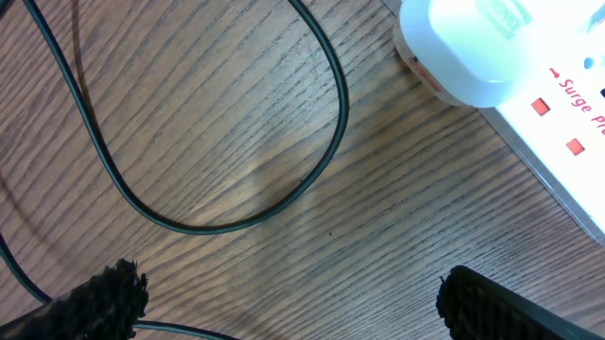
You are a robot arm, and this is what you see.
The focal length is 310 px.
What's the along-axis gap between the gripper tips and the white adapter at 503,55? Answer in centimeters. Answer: 2.9 cm
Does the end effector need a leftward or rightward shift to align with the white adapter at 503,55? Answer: right
